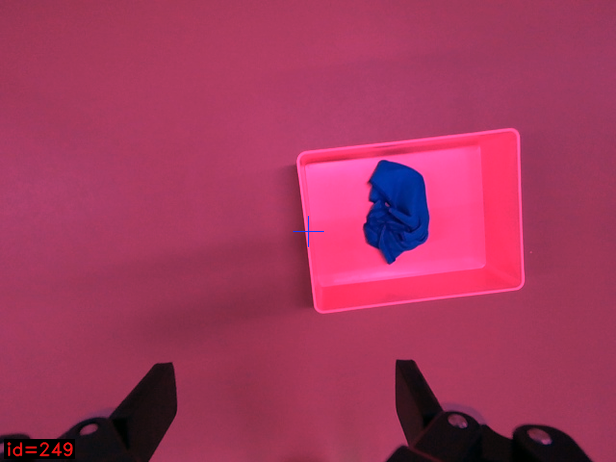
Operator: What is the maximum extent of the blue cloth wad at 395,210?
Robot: Roughly 16.3 cm at its longest.
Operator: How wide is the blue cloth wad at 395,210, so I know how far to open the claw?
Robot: Close to 9.6 cm.
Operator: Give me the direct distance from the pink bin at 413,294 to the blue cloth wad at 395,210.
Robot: Straight line: 13.7 cm.
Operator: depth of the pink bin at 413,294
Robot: Estimated at 59.4 cm.
